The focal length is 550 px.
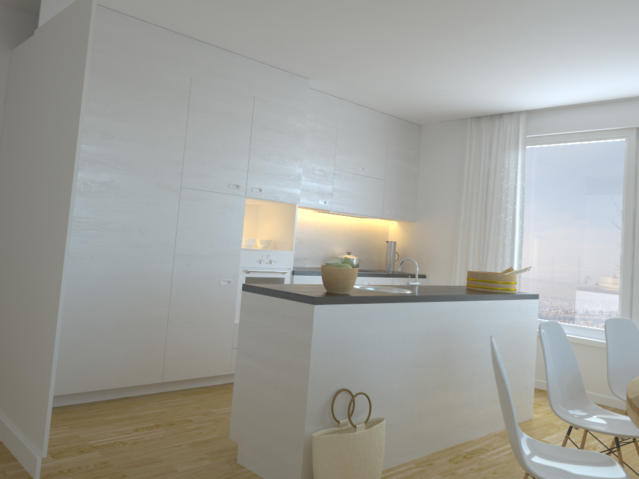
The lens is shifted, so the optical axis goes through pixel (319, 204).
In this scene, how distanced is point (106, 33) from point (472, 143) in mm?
3860

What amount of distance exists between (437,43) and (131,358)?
3.13 metres

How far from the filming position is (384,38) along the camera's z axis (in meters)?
3.94

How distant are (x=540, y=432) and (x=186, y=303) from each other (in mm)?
2733

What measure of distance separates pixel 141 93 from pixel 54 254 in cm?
158

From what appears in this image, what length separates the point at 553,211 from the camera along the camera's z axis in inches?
214

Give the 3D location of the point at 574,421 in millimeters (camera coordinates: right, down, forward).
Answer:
(1200, 1023, 2600)

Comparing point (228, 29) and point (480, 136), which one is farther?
point (480, 136)

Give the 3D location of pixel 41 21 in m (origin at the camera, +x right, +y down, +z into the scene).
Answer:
(-1.76, -1.16, 3.50)

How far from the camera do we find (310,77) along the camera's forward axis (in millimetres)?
4997

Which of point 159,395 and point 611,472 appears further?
point 159,395

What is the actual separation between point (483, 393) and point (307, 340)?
66.8 inches

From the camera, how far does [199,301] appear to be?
429 cm

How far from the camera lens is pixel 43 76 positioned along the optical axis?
127 inches

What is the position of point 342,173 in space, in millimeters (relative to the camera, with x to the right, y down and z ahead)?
(240, -324, 5666)

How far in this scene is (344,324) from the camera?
2.81 meters

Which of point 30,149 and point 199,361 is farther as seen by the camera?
point 199,361

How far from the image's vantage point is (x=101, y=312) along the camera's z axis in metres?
3.76

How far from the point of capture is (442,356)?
341 cm

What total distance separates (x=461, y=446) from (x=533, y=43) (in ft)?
8.96

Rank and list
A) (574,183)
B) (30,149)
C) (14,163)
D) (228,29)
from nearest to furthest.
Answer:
(30,149), (14,163), (228,29), (574,183)

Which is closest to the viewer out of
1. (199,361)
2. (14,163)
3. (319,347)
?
(319,347)

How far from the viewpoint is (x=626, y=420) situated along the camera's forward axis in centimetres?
271
